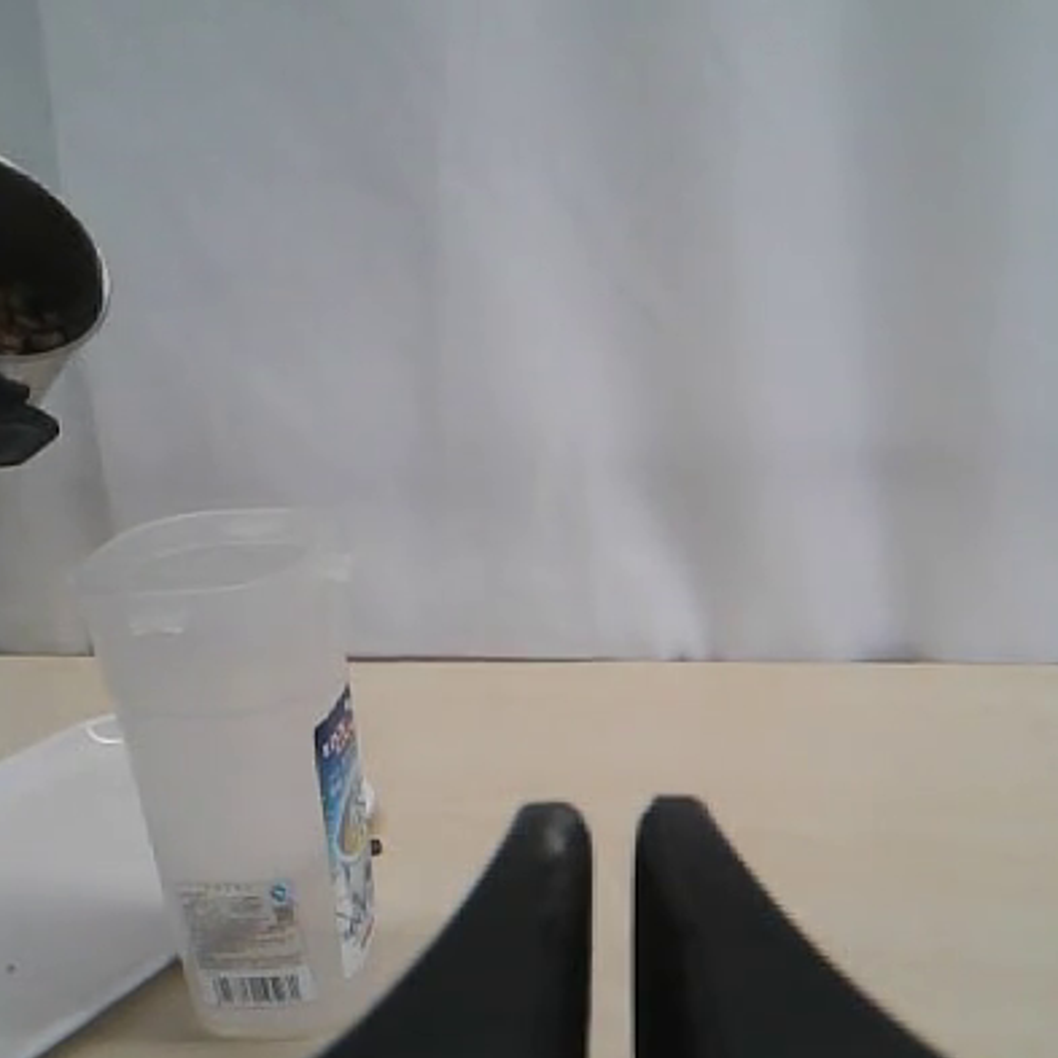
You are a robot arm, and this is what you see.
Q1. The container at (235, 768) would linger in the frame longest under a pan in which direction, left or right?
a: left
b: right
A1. a

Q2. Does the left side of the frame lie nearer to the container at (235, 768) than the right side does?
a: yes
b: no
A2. a

